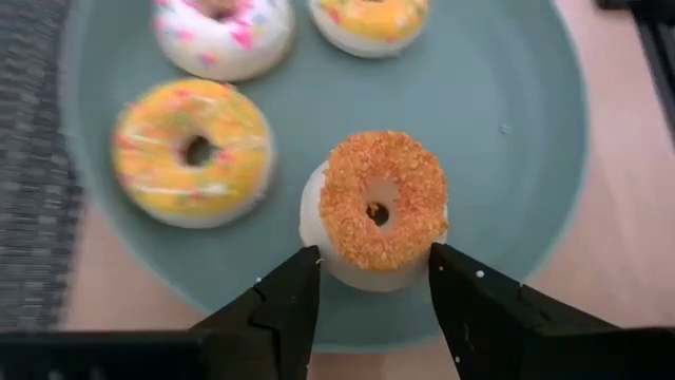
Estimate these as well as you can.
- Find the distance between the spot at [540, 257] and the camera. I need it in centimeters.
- 13.2 cm
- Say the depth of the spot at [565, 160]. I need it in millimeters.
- 142 mm
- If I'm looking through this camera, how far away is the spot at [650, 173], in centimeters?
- 16.8 cm
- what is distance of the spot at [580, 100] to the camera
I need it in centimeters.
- 14.8 cm
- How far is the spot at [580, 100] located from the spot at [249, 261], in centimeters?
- 15.4 cm
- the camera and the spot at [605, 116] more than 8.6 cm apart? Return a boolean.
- true
